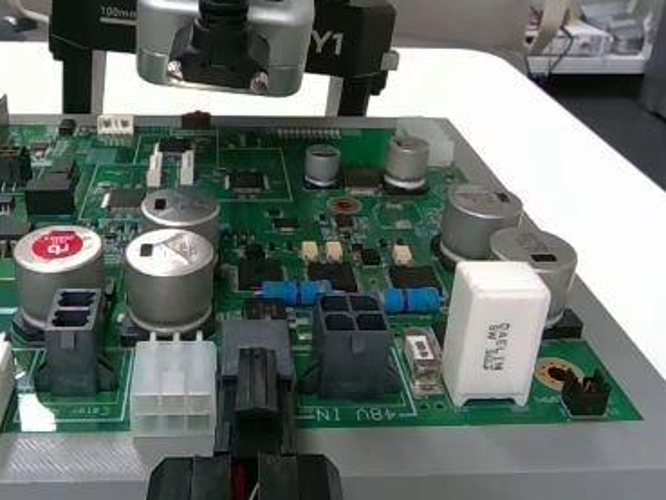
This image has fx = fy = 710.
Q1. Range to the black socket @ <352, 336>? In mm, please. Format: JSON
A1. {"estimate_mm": 118}

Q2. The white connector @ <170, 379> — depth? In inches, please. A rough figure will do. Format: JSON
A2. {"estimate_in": 5}

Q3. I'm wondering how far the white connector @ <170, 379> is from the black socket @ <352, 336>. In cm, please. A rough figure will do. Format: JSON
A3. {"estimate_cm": 3}

